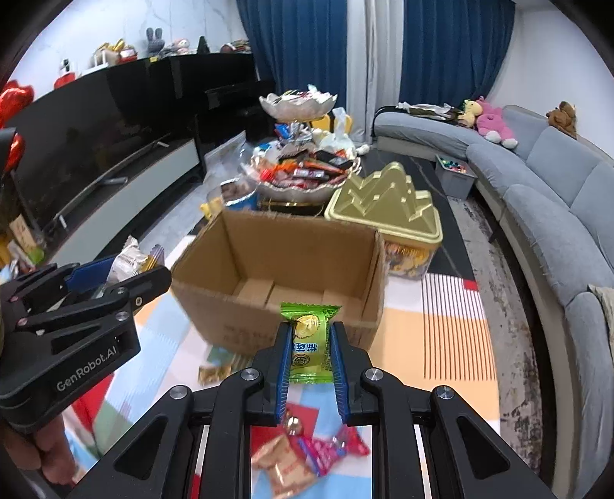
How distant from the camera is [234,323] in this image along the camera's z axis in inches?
9.67

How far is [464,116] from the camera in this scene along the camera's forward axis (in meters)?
1.629

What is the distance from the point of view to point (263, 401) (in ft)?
0.207

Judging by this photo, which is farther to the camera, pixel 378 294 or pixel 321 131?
pixel 321 131

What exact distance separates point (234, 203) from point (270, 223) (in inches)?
3.91

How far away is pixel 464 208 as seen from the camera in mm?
1350

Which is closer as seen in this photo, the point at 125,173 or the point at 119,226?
the point at 119,226

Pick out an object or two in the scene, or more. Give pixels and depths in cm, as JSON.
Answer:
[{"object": "box", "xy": [229, 303], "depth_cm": 21.8}, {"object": "green snack packet", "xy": [309, 339], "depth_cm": 10.7}]

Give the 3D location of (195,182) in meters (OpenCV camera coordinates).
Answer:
(-0.905, -0.553, 1.741)

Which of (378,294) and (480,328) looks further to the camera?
(480,328)

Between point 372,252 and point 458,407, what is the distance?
0.273 meters

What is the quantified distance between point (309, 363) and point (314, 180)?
1.479ft

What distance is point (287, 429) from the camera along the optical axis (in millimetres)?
230

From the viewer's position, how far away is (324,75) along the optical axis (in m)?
1.973

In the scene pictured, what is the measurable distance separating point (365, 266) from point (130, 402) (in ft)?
1.436

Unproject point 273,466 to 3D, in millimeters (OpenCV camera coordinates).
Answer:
(-38, 232, 175)

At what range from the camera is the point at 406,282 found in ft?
1.361

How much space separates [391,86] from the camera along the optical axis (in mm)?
1940
